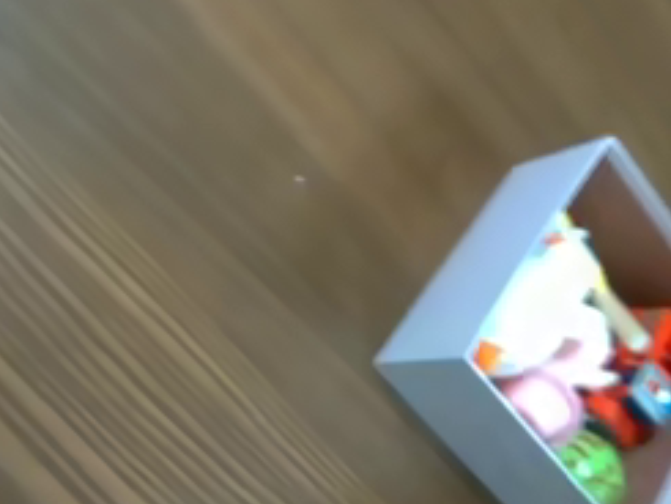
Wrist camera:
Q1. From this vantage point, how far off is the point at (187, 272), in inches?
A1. Close to 19.3 inches.

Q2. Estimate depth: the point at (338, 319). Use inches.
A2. Depth: 21.1 inches.

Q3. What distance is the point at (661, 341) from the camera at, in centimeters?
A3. 58.8 centimeters or so.

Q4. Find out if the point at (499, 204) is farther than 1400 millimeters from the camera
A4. No

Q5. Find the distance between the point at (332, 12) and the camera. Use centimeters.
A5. That's 57.1 centimeters.

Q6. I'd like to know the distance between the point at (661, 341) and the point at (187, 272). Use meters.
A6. I get 0.320 meters.

